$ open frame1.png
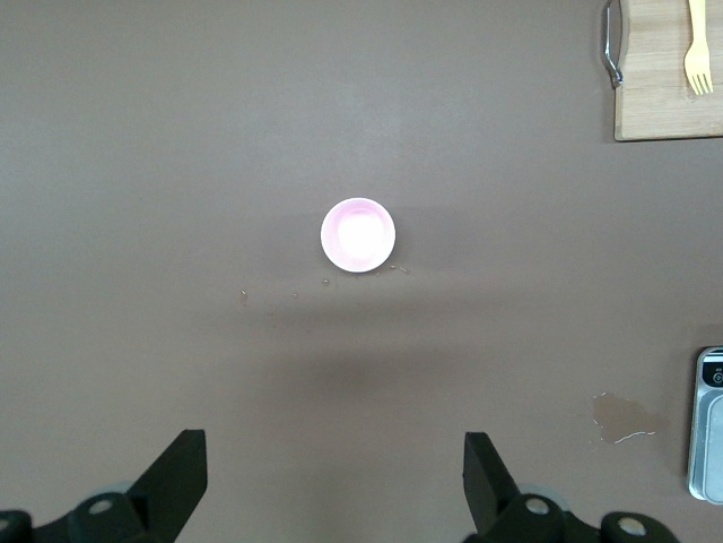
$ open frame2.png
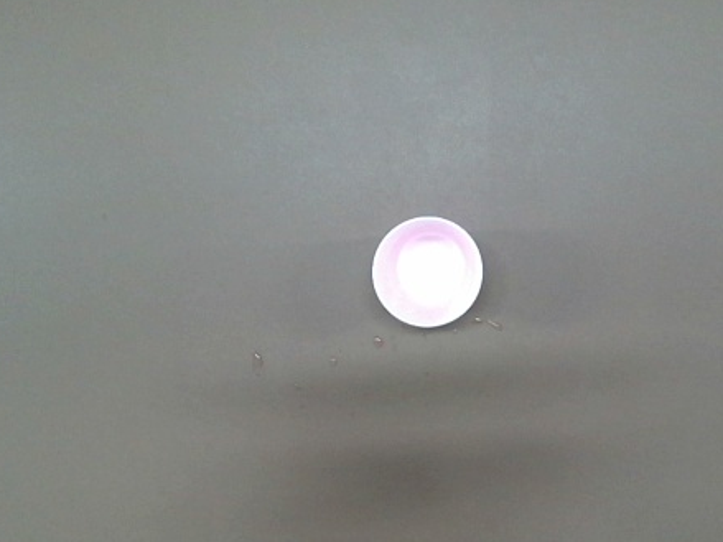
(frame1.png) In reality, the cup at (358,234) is 8.5cm wide.
